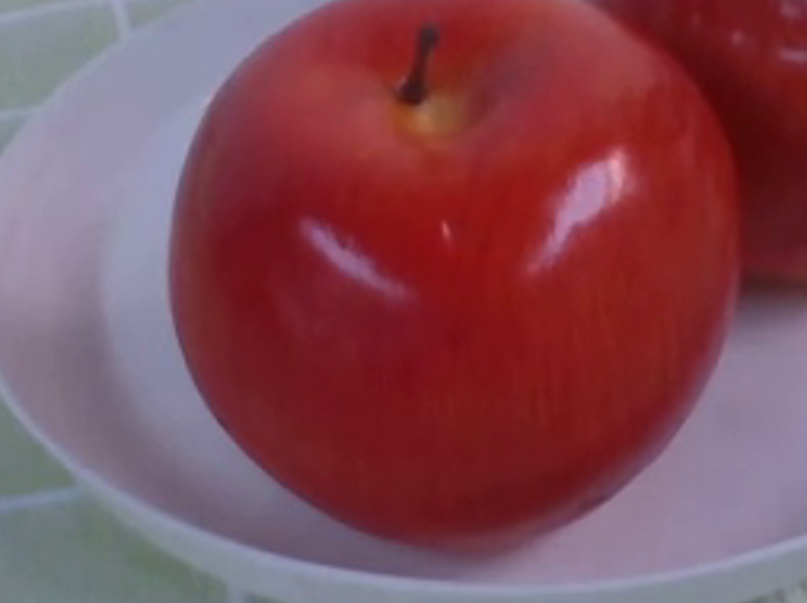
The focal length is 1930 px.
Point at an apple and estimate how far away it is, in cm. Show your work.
Pixel: (451, 266)
Edges: (170, 260), (735, 260)
Size in the image = 735 - 170 = 565 px
Real size ≈ 7.8 cm
Distance from the camera = focal length × real size / size in the image = 1930 × 7.8 / 565 = 26.6 cm
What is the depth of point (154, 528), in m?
0.28
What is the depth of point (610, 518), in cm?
29.7
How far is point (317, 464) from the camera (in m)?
0.26
